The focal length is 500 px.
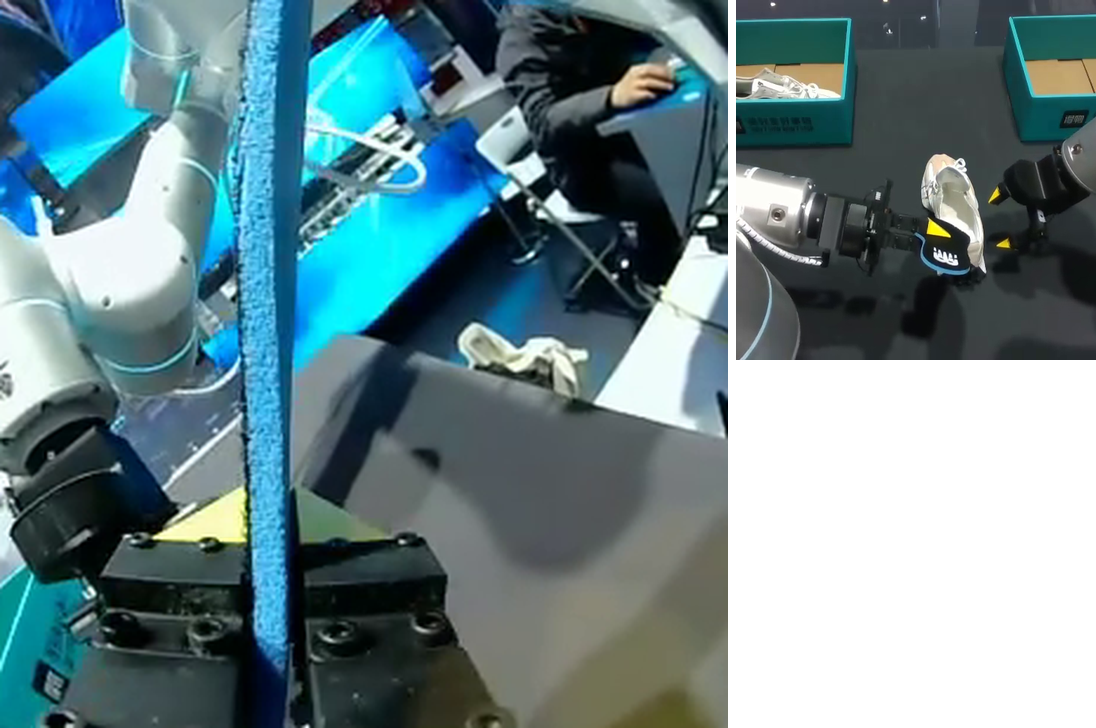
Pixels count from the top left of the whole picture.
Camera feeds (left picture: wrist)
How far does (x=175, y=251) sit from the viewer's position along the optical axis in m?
0.39

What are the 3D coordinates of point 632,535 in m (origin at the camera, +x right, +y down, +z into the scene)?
(0.183, 0.118, 0.287)

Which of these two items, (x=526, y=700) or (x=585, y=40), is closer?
(x=526, y=700)

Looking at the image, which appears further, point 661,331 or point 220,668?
point 661,331

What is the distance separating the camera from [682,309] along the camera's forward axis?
67.9 centimetres

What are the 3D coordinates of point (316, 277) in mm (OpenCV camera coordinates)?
(-223, -415, 2350)

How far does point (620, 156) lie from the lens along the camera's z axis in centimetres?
113.7

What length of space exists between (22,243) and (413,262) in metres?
2.23

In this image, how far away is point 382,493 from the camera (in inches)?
20.00

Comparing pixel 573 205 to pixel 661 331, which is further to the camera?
pixel 573 205

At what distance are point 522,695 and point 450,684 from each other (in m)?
0.26

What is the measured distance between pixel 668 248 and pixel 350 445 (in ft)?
3.86

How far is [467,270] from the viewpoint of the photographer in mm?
2687

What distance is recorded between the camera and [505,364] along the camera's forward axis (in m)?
0.86

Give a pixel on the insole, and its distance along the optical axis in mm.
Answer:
[270, 217], 70 mm

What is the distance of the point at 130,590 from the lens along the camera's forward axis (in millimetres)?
72

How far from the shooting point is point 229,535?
0.09m

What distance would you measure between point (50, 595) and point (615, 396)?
33.09 inches
